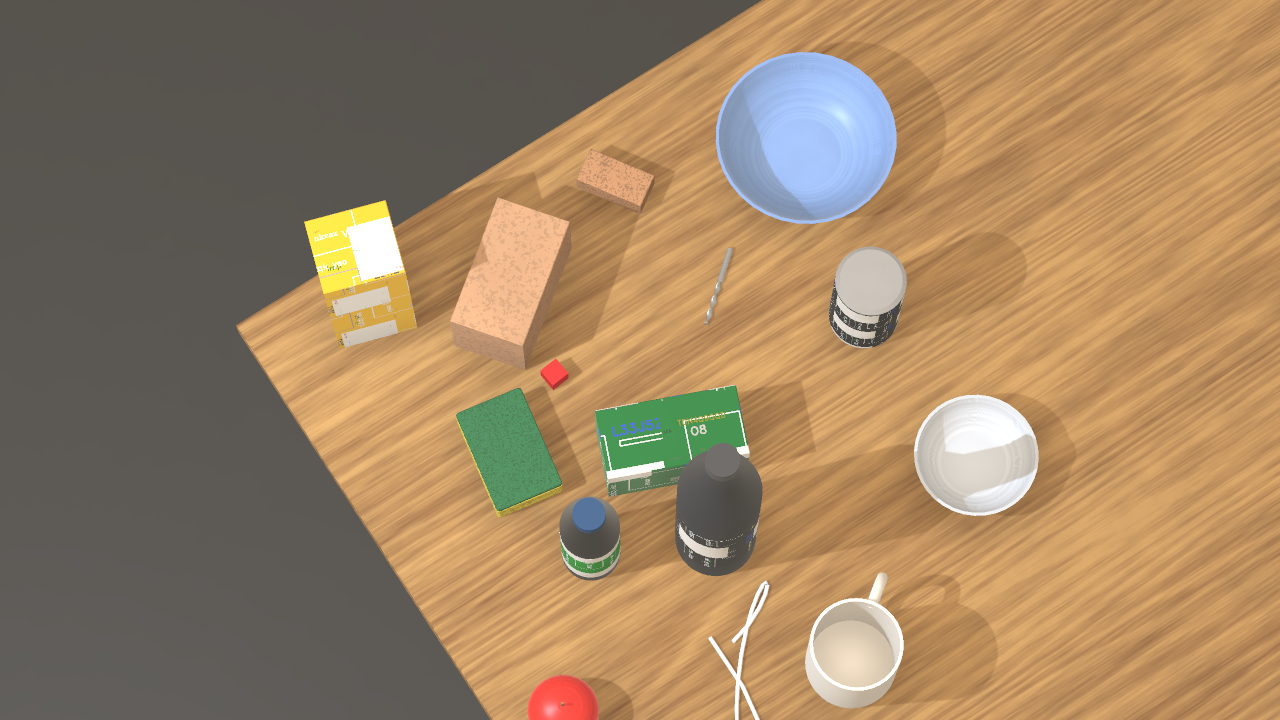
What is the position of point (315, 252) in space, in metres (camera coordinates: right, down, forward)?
(-0.293, -0.097, 3.301)

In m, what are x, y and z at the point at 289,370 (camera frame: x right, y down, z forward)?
(-0.332, 0.010, 3.465)

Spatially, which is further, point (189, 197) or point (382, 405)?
point (189, 197)

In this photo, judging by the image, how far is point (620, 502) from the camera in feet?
11.26

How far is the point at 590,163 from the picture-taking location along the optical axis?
349.2cm

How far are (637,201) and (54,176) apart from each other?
1.23m

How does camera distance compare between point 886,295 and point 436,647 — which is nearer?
point 886,295

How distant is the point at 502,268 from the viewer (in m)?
3.40

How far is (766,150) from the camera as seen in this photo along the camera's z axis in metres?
3.52

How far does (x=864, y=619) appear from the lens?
3.38 m

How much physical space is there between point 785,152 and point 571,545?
47.1 cm

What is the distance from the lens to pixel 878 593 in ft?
10.91

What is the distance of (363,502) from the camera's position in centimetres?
343.1

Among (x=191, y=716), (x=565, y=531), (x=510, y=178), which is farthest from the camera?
(x=191, y=716)

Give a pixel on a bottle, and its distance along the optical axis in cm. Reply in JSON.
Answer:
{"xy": [590, 538], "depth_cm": 328.5}

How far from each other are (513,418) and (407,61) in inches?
46.93

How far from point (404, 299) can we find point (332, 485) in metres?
1.03

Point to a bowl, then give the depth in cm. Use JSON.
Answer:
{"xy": [976, 455], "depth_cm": 343.9}

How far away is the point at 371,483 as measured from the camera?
3436 mm
